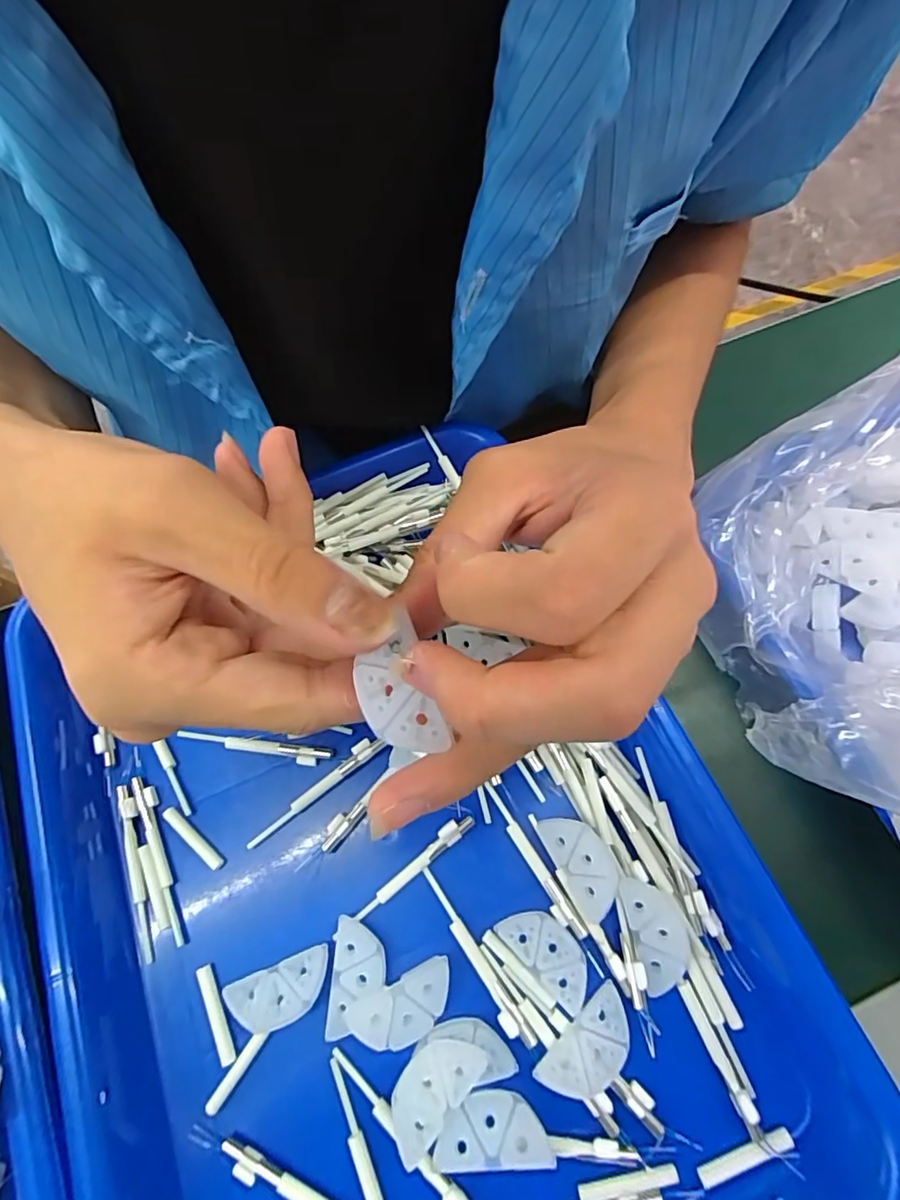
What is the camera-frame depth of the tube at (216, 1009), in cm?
21.0
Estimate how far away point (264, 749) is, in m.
0.243
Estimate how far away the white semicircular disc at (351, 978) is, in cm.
20.9
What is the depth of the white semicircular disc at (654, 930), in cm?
20.8
